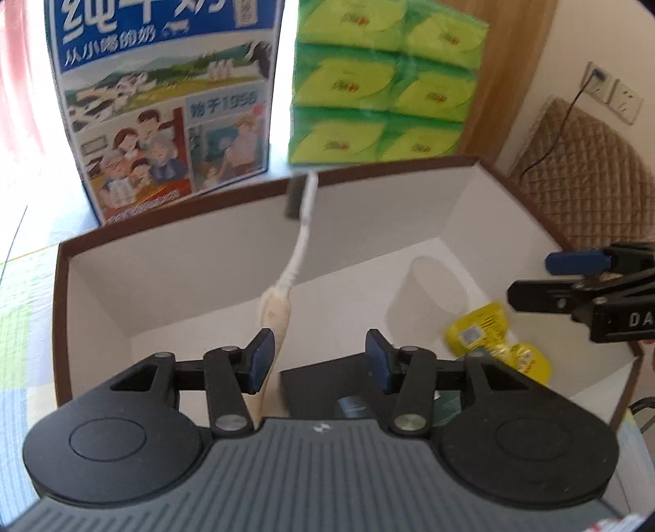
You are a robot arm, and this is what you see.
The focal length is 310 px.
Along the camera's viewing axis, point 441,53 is 12 in out.
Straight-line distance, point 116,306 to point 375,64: 14 in.
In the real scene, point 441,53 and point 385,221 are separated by 10 in, point to point.
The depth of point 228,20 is 8 in.
